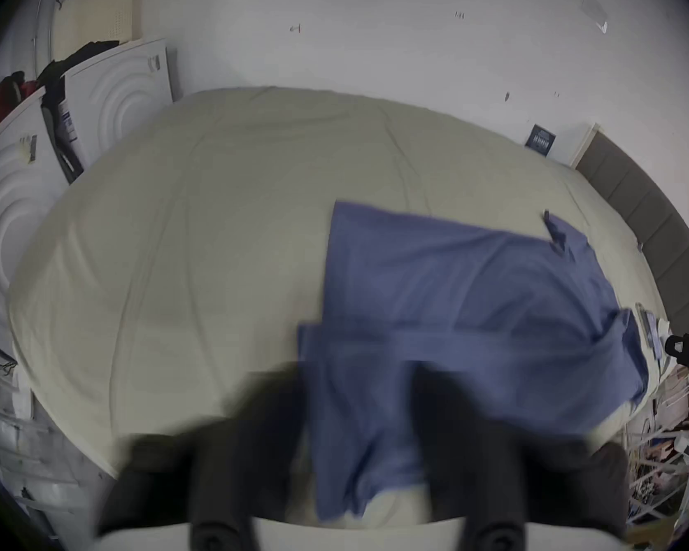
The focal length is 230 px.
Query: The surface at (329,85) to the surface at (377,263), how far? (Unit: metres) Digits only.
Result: 0.957
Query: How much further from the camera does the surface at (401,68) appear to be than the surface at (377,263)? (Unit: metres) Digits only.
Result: 0.427
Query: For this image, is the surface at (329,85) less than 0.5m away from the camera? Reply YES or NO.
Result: NO.
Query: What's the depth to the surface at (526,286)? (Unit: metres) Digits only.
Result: 0.256
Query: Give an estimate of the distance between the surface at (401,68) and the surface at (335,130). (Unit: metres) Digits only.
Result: 0.627
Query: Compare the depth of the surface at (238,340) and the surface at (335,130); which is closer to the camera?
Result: surface at (238,340)
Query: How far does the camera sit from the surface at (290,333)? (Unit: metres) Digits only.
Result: 0.218
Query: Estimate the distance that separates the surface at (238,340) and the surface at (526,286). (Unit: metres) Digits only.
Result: 0.356
